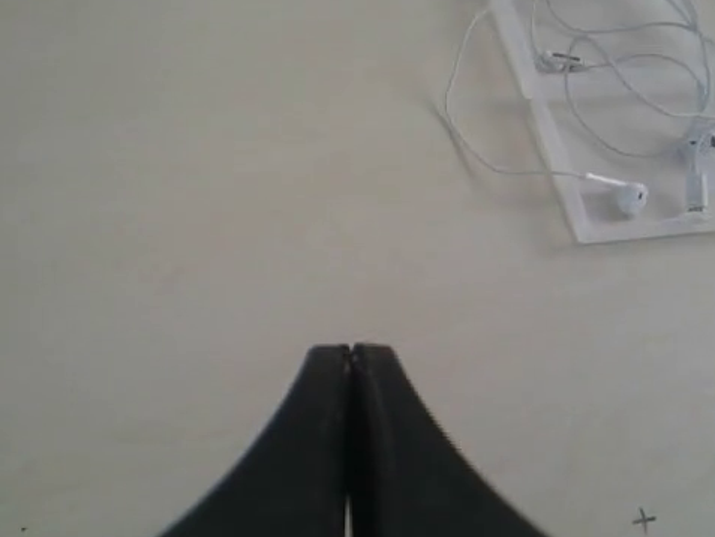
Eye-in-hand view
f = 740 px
distance from camera to pixel (158, 12)?
(A) 42 centimetres
(B) 24 centimetres
Answer: (A) 42 centimetres
Pixel (222, 344) — depth?
(A) 51 centimetres
(B) 33 centimetres
(C) 21 centimetres
Answer: (B) 33 centimetres
For the log: distance between pixel (418, 302) and pixel (502, 39)?
(A) 19 centimetres
(B) 11 centimetres
Answer: (A) 19 centimetres
